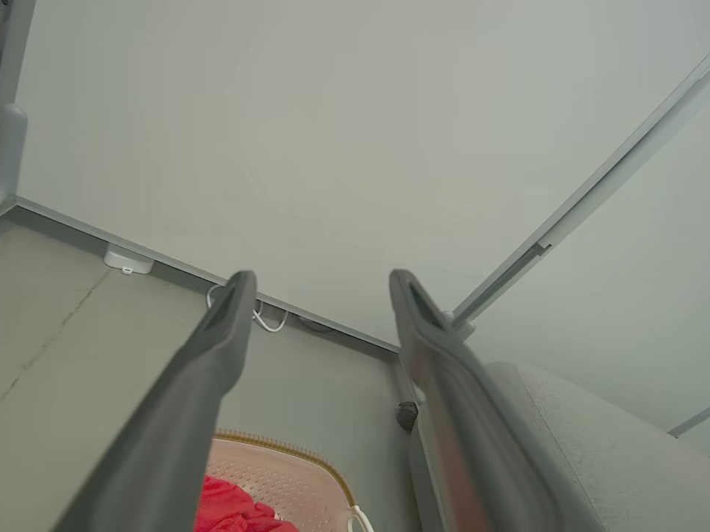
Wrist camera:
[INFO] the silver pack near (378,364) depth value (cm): Not in this picture
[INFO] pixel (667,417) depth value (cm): 127
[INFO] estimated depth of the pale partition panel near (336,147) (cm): 63
